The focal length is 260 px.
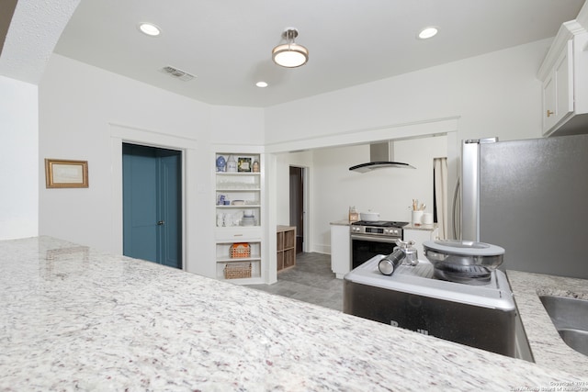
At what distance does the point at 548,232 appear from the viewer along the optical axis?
1503mm

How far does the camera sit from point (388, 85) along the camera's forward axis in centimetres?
293

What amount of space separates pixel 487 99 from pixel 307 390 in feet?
9.77

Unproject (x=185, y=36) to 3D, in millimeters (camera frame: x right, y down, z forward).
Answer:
(-892, -1310, 2145)

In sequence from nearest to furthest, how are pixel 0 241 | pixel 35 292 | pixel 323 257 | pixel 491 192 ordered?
pixel 35 292
pixel 0 241
pixel 491 192
pixel 323 257

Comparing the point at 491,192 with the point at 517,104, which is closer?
the point at 491,192

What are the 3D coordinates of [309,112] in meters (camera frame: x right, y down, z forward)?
(0.20, -1.13, 3.54)

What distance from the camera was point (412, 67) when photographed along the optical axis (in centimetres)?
268

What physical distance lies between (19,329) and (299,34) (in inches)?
91.8

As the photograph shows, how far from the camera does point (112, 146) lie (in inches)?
110

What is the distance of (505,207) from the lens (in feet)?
5.27

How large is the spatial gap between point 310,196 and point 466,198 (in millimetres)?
4524

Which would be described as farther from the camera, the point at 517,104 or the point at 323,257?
the point at 323,257

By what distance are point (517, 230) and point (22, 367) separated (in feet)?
6.88

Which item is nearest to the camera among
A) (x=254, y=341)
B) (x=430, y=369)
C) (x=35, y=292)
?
(x=430, y=369)

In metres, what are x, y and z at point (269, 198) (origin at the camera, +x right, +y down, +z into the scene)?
(-0.37, 0.04, 3.98)

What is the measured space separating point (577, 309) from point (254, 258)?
134 inches

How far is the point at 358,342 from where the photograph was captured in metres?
0.43

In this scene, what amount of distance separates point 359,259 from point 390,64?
2.73 metres

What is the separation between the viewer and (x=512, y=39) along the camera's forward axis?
7.16 feet

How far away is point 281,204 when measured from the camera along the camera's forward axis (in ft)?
18.0

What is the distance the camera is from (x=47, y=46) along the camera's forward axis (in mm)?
1174

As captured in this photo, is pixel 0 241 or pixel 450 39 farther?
pixel 450 39
